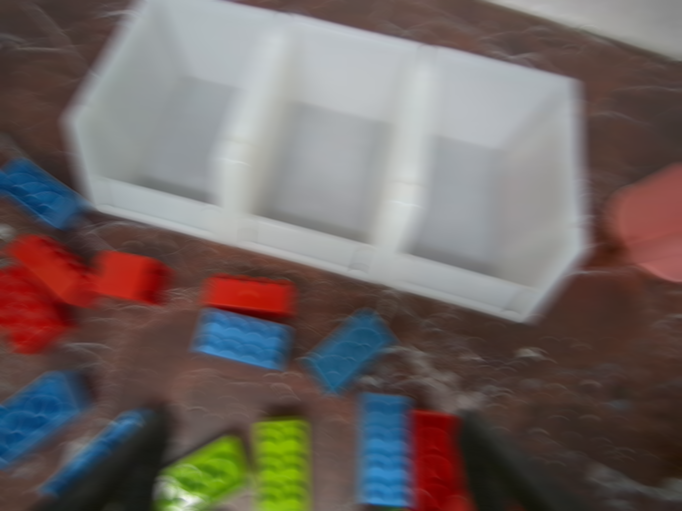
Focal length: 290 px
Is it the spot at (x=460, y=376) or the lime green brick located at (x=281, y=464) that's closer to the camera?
Of the spot at (x=460, y=376) and the lime green brick located at (x=281, y=464), the shallower in depth is the lime green brick located at (x=281, y=464).
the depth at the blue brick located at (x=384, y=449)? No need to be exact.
As far as I can tell, the blue brick located at (x=384, y=449) is 21 centimetres from the camera.
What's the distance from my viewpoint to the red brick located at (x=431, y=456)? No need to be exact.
In this image, the depth of the red brick located at (x=431, y=456) is roughly 21 centimetres.
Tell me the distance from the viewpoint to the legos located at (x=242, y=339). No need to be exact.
In this image, the depth of the legos located at (x=242, y=339) is roughly 21 centimetres.
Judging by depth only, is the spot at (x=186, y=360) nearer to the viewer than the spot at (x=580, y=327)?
yes
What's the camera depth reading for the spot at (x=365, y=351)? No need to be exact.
The picture puts the spot at (x=365, y=351) at a depth of 23 centimetres.
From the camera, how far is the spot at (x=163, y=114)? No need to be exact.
The depth of the spot at (x=163, y=114) is 27 centimetres.
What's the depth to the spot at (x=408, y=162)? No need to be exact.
The camera is separated from the spot at (x=408, y=162) by 21 centimetres.
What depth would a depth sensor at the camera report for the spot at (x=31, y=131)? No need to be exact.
The camera is separated from the spot at (x=31, y=131) by 26 centimetres.
